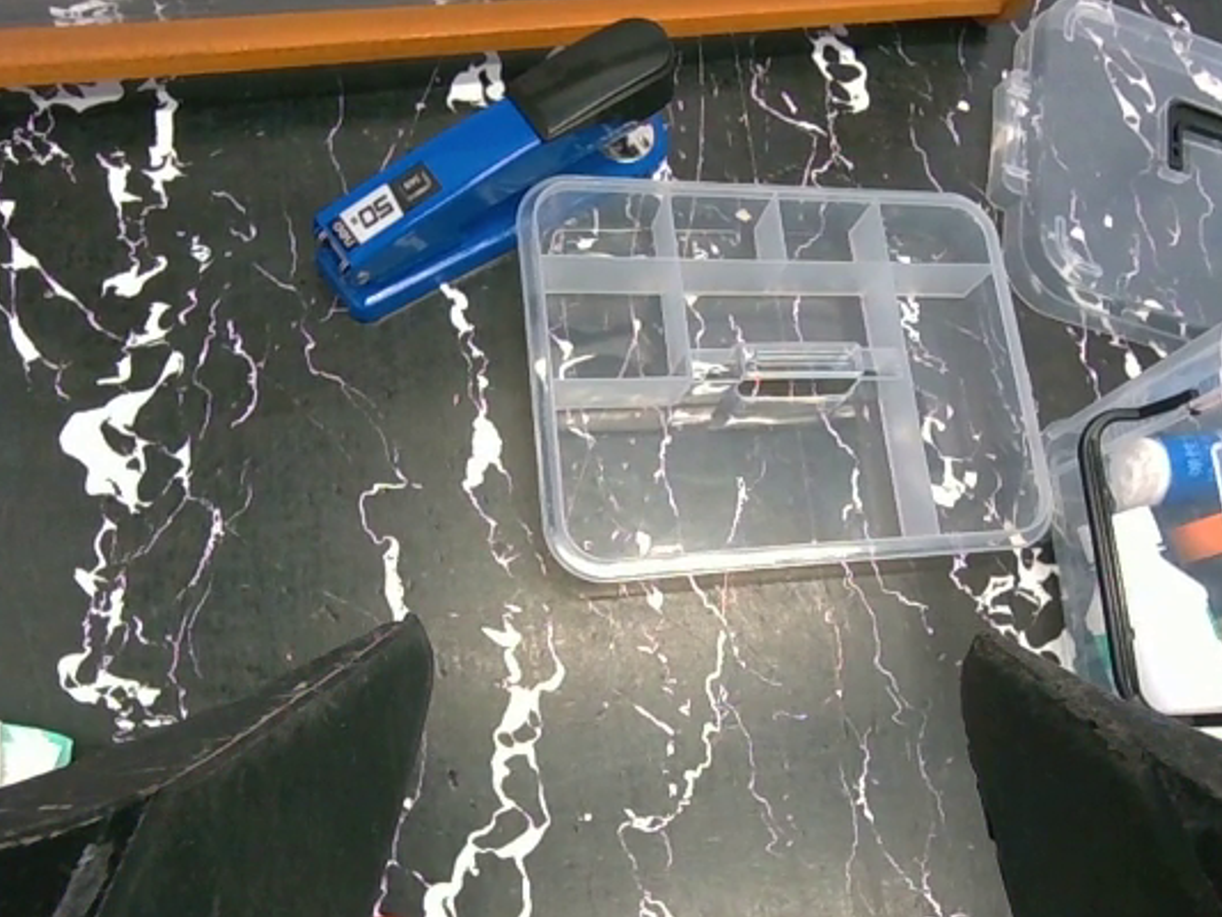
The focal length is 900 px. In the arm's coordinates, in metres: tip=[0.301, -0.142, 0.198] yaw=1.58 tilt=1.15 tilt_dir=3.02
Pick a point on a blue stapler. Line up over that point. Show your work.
Blue stapler: at (434, 216)
Going straight down, the gripper lands at: (559, 720)
Offset right in the picture ≈ -0.055 m
Offset up in the picture ≈ 0.169 m
Picture right, in the arm's axes = (cos(yaw), sin(yaw)) = (cos(1.58), sin(1.58)) = (-0.009, 1.000)
Picture up, in the arm's axes = (-sin(yaw), cos(yaw)) = (-1.000, -0.009)
Move = offset right * picture right + offset up * picture up = -0.055 * (-0.009, 1.000) + 0.169 * (-1.000, -0.009) = (-0.169, -0.057) m
Target = tip + move = (0.301, -0.142) + (-0.169, -0.057) = (0.132, -0.199) m
Length of the move = sqrt((-0.169)^2 + (-0.057)^2) = 0.178 m
Lined up to begin with (within 0.02 m)? 0.178 >= 0.02, so no
